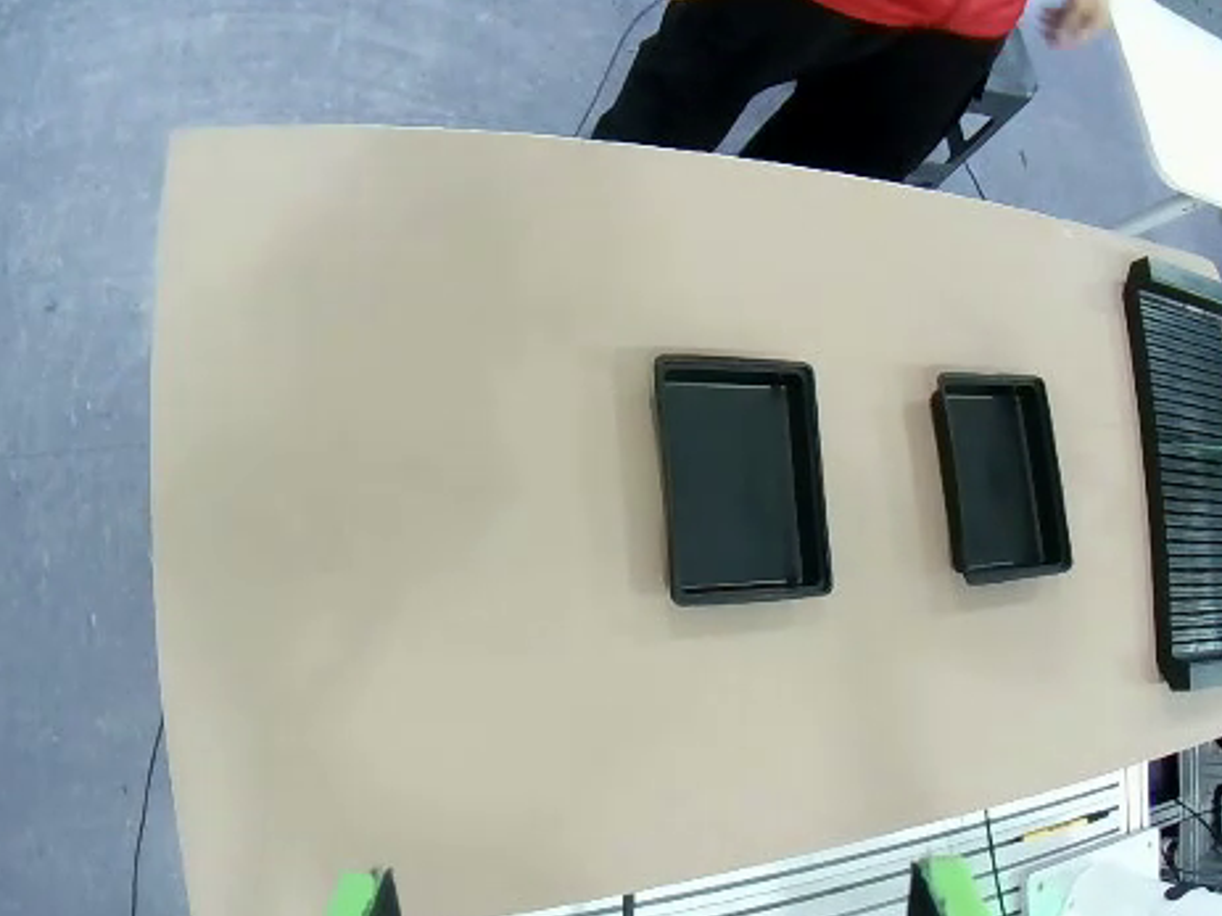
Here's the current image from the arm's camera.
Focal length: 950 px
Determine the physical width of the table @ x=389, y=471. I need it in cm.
59.0 centimeters.
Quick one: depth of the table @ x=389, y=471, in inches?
25.4 inches.
